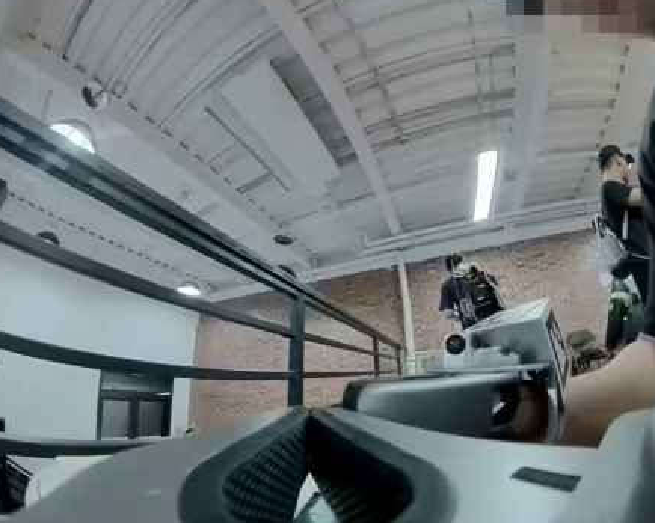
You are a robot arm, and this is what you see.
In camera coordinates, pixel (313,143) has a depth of 2.5 metres.
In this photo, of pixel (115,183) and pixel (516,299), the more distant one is pixel (516,299).
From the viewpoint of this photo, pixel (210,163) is 3.1 metres away.
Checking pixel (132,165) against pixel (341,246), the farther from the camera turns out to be pixel (341,246).
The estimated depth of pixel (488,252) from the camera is 4.1 metres.
